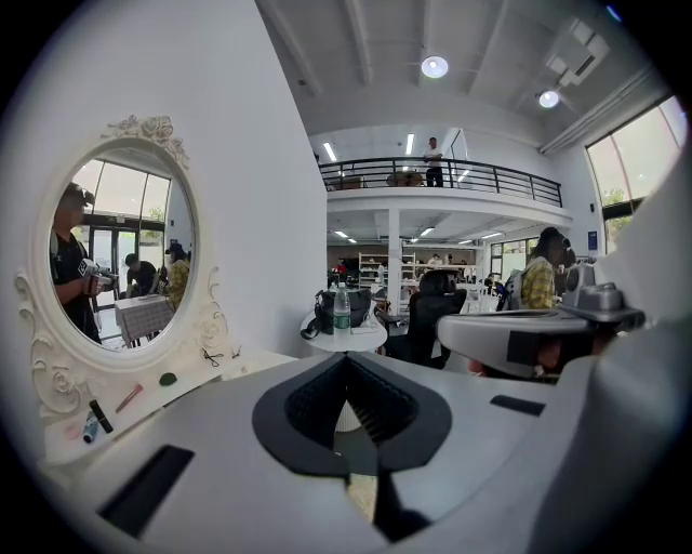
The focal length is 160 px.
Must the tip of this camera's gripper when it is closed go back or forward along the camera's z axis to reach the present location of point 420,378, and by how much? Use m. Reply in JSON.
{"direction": "back", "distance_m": 0.037}

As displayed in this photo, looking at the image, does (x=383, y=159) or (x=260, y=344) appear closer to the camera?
(x=260, y=344)

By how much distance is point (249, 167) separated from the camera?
0.612 meters

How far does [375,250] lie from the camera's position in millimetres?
5596

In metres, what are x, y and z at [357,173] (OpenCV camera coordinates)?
(0.320, -2.474, 3.542)

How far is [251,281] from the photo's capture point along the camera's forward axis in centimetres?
69.7

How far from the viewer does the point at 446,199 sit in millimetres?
2866

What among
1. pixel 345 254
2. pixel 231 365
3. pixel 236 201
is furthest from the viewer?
pixel 345 254

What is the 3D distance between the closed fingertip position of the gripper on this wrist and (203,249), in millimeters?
605

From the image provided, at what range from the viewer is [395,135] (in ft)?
12.212

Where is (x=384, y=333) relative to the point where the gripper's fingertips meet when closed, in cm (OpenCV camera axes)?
(23.5, 29.2, 82.9)

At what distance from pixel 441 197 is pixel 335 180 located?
244.5cm

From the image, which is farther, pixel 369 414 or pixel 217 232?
pixel 217 232

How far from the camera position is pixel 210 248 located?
477 millimetres

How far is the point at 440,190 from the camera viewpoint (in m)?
2.808

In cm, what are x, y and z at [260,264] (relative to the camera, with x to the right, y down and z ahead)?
(-41.7, -6.0, 76.0)

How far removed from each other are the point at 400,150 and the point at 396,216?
304.3 cm

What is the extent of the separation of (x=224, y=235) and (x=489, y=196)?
4.320 metres

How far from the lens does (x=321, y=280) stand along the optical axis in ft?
5.666

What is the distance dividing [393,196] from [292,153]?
2.639 meters

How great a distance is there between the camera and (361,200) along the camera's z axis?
3.291 meters

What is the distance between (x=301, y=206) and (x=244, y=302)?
859mm

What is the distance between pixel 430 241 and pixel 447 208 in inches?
101.73

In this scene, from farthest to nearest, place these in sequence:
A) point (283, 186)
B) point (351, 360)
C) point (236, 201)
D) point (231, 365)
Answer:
point (283, 186), point (236, 201), point (231, 365), point (351, 360)

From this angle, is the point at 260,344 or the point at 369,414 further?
the point at 260,344

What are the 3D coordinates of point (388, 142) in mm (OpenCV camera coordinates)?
(1333, -4014, 3986)

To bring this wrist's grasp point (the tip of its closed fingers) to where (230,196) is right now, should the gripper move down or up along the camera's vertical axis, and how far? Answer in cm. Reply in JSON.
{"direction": "up", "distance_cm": 37.6}
